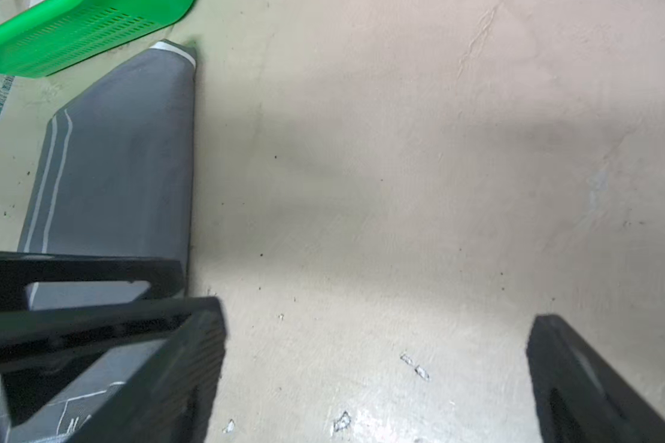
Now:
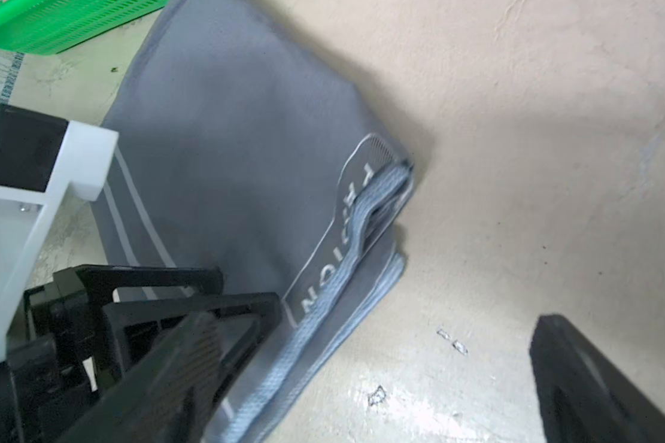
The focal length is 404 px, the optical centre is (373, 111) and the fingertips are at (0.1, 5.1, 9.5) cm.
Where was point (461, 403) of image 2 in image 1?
[421, 428]
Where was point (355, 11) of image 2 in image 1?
[331, 40]
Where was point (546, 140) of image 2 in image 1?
[505, 169]
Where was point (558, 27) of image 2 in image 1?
[517, 61]
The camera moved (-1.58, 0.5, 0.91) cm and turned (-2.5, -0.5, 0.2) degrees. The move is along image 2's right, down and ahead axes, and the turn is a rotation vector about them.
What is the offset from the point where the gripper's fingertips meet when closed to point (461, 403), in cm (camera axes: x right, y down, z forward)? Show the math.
Match in image 1: (421, 428)
Lens distortion: small
Corrected for the turn = (421, 428) rotated by (2.5, 0.5, -0.2) degrees = (424, 401)
Disparity in x = 424 - 461 = -37 px
Pixels from centre = 424 - 373 = 51 px
Depth = (focal length × move right - pixels from centre × move ahead) / disparity = (404 × (-1.58) - 51 × 0.91) / (-37) = (-638.32 - 46.41) / (-37) = -684.73 / (-37) = 18.5 cm
Right of the camera ≈ 4.0 cm
Down from the camera ≈ 12.5 cm
Offset = (right, down, depth) - fingertips = (4.0, 12.5, 18.5) - (0.1, 5.1, 9.5) = (3.9, 7.4, 9.0) cm
Between the fingers? no
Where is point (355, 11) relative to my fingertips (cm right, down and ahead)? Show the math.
Match in image 1: (331, 40)
Lens distortion: small
Corrected for the turn = (331, 40) rotated by (2.5, 0.5, -0.2) degrees = (334, 22)
Disparity in x = 334 - 355 = -21 px
Pixels from centre = 334 - 373 = -39 px
Depth = (focal length × move right - pixels from centre × move ahead) / disparity = (404 × (-1.58) - (-39) × 0.91) / (-21) = (-638.32 - (-35.49)) / (-21) = -602.83 / (-21) = 28.7 cm
Right of the camera ≈ -1.3 cm
Down from the camera ≈ -6.6 cm
Offset = (right, down, depth) - fingertips = (-1.3, -6.6, 28.7) - (0.1, 5.1, 9.5) = (-1.4, -11.7, 19.2) cm
Between the fingers? no
